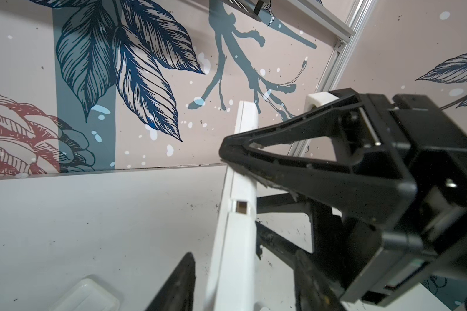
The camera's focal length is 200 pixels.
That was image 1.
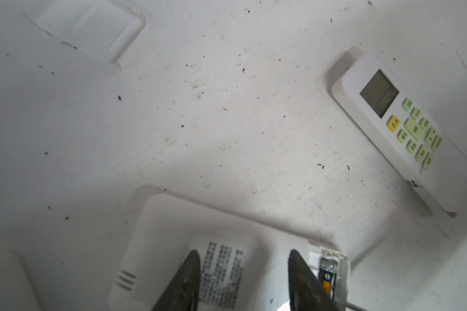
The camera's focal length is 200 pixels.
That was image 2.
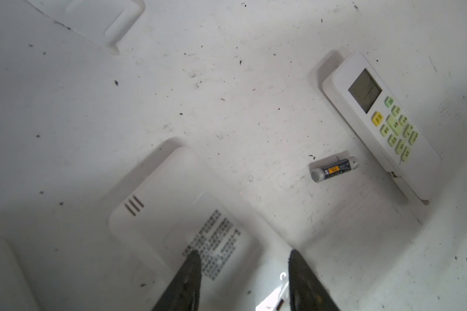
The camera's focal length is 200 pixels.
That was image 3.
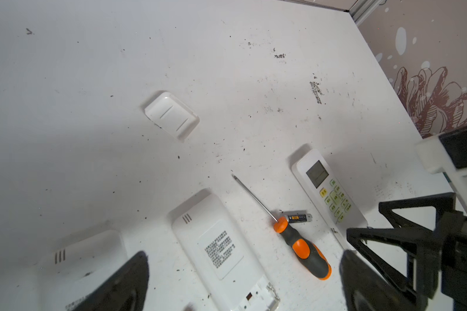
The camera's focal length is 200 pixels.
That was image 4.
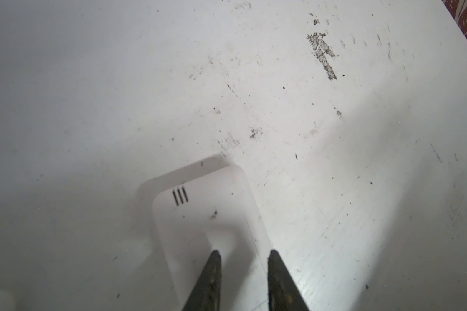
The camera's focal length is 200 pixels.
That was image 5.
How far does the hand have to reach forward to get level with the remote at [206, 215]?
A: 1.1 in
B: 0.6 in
B
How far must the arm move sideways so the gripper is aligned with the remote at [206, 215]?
Left 0.7 in.
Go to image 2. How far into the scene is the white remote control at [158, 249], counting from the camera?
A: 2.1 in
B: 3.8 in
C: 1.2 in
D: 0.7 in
B
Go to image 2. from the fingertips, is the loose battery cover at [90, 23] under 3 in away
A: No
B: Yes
A
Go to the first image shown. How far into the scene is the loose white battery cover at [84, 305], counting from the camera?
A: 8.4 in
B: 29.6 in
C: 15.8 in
A
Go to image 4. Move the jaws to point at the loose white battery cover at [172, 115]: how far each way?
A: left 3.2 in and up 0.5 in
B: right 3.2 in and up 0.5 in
A
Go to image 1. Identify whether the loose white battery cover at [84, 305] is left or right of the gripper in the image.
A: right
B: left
B
